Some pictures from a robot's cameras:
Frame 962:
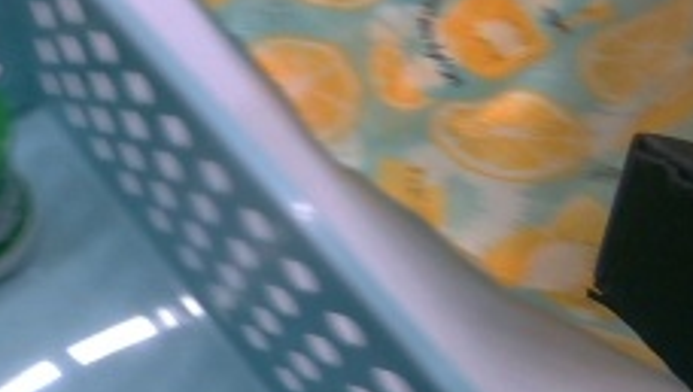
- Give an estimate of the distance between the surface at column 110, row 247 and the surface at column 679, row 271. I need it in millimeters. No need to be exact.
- About 166 millimeters
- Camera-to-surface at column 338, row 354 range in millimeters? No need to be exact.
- About 151 millimeters
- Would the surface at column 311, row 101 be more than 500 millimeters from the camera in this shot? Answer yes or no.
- No
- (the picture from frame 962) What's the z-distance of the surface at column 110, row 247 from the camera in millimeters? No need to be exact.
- About 204 millimeters
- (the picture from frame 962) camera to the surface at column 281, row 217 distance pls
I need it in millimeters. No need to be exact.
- About 140 millimeters
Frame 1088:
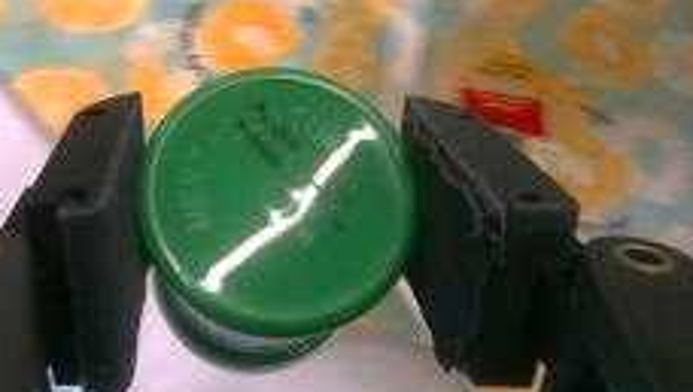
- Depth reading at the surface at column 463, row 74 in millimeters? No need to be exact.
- About 321 millimeters
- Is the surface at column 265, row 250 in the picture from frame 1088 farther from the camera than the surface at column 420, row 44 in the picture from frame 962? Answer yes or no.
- No
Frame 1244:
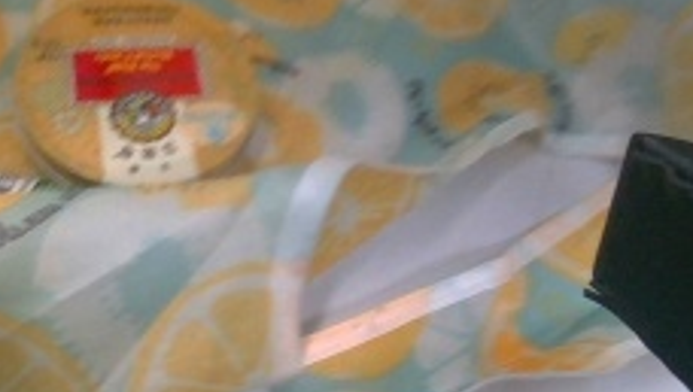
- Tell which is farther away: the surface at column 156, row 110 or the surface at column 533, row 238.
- The surface at column 533, row 238
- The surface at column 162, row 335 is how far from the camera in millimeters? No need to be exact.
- About 126 millimeters
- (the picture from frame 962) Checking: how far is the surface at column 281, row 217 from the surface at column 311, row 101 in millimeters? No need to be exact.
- About 110 millimeters
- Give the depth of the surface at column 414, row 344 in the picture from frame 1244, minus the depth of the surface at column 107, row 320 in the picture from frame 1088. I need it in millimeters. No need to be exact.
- 118 millimeters
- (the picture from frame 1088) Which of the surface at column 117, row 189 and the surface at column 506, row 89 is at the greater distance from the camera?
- The surface at column 506, row 89
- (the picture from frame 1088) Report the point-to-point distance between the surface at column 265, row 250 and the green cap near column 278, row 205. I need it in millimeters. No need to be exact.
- About 7 millimeters
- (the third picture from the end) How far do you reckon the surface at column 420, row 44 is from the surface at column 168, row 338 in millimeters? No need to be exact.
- About 156 millimeters
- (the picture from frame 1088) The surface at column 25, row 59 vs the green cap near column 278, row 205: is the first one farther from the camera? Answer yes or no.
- Yes
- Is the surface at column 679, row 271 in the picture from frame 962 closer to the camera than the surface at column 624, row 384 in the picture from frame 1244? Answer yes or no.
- Yes
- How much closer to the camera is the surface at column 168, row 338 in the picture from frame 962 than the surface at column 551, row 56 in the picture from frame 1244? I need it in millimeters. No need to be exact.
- 67 millimeters
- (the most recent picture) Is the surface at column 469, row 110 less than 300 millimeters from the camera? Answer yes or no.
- Yes
